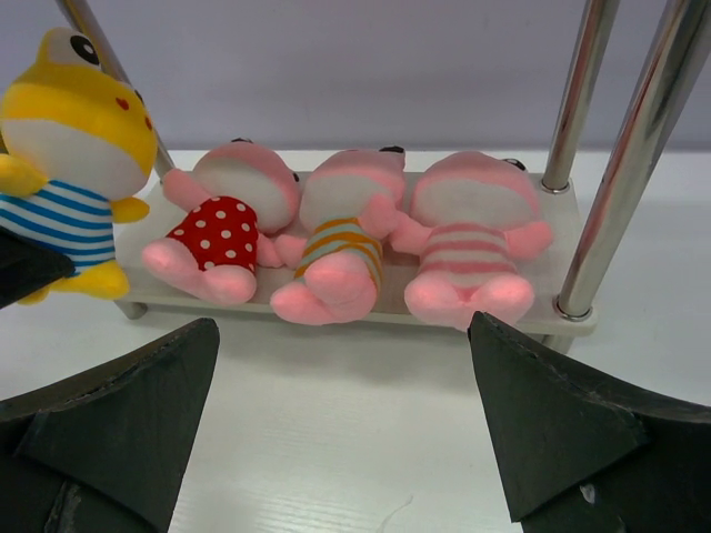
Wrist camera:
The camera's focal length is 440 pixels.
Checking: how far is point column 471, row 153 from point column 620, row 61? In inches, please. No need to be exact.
11

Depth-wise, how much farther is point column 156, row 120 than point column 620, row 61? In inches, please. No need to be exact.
8

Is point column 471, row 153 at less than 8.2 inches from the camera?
No.

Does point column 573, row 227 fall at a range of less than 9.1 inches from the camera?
No.

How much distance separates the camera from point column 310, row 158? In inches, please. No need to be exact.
26

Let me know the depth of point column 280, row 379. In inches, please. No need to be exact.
17

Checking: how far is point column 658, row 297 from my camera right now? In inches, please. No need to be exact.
17

